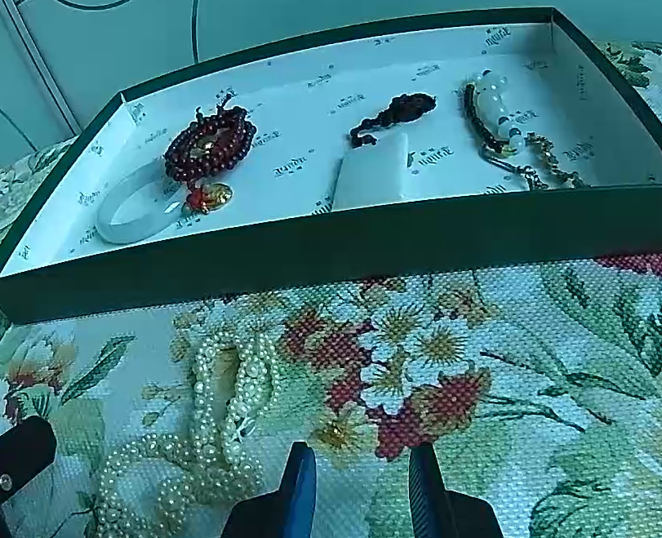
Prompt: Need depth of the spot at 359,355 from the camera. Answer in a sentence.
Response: The spot at 359,355 has a depth from the camera of 17.6 centimetres.

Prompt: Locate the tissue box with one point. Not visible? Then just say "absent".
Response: absent

